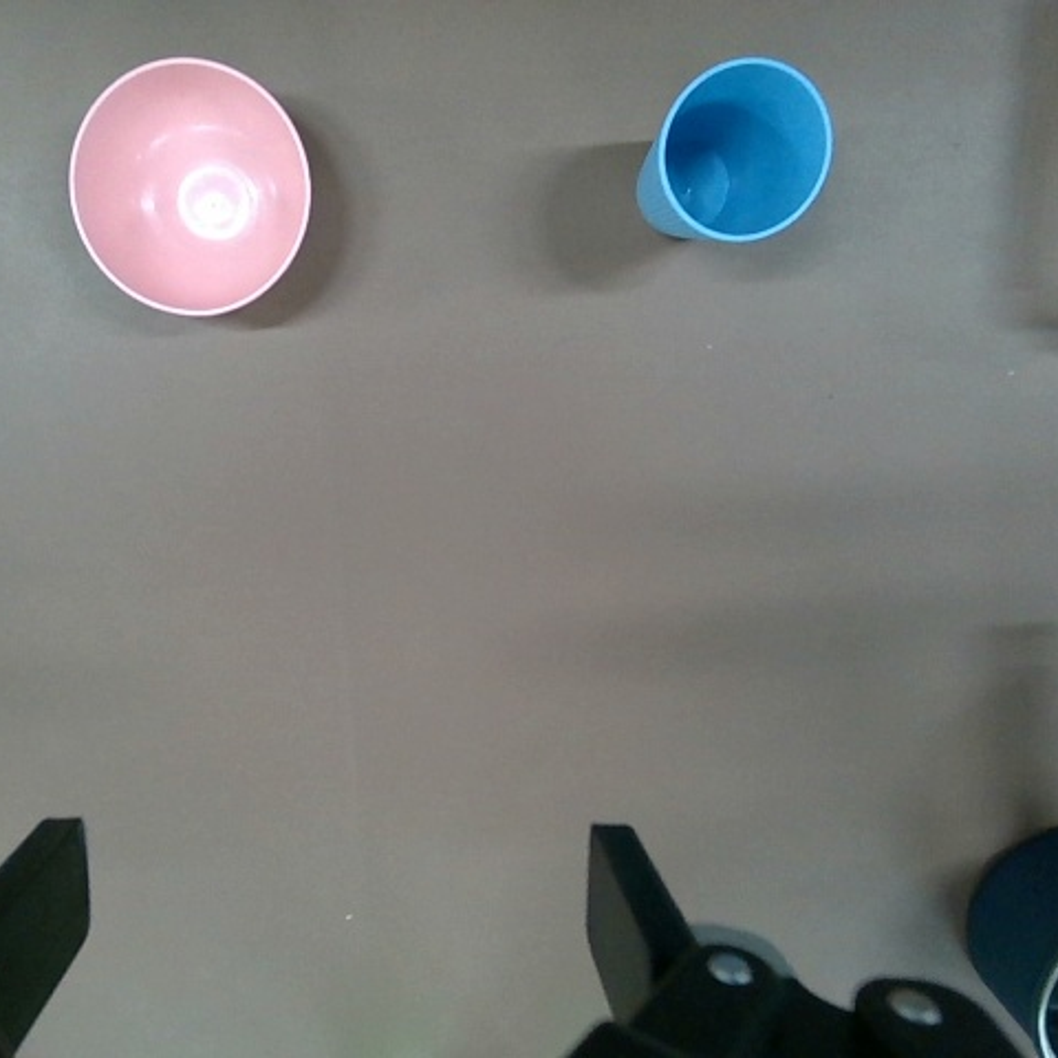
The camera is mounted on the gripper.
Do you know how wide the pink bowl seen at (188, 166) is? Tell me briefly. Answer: Around 134mm, I'd say.
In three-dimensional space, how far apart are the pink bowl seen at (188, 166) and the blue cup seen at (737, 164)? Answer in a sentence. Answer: The distance is about 321mm.
